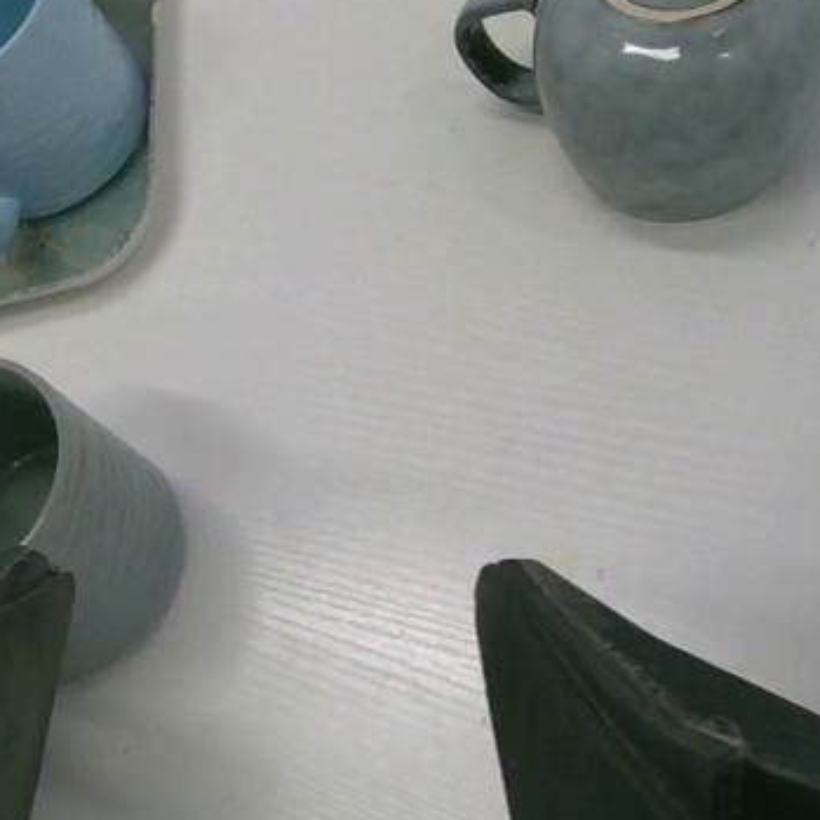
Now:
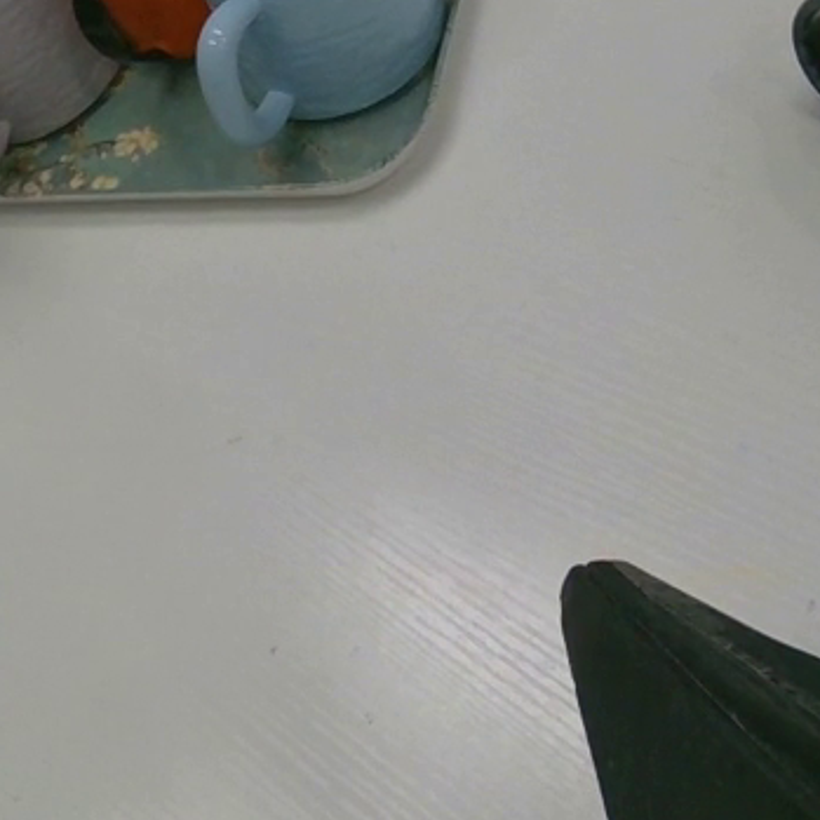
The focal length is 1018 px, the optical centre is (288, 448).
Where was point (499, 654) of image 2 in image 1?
[339, 695]
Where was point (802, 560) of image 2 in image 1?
[583, 532]
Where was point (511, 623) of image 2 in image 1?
[342, 662]
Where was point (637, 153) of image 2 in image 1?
[354, 183]
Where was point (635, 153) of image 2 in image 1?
[351, 184]
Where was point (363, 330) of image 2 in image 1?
[140, 411]
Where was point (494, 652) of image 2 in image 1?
[334, 694]
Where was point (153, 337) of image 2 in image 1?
out of view
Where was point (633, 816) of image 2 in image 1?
on the gripper
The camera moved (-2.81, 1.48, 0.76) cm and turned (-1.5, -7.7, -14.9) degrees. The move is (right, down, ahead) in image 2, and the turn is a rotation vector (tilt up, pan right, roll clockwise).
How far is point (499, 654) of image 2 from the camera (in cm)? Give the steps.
In image 1: (339, 695)
Lens distortion: small
Without the rotation = (339, 695) rotated by (1.5, 7.7, 14.9) degrees = (413, 692)
Parallax in x = 413 - 499 = -86 px
Pixels from centre = 413 - 288 = 125 px
Depth = (focal length * move right - pixels from centre * move ahead) / parallax = (1018 * (-2.81) - 125 * 0.76) / (-86) = (-2860.58 - 95) / (-86) = -2955.58 / (-86) = 34.4 cm
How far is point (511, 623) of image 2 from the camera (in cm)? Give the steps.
In image 1: (342, 662)
Lens distortion: small
Without the rotation = (342, 662) rotated by (1.5, 7.7, 14.9) degrees = (424, 662)
Parallax in x = 424 - 511 = -87 px
Pixels from centre = 424 - 288 = 136 px
Depth = (focal length * move right - pixels from centre * move ahead) / parallax = (1018 * (-2.81) - 136 * 0.76) / (-87) = (-2860.58 - 103.36) / (-87) = -2963.94 / (-87) = 34.1 cm
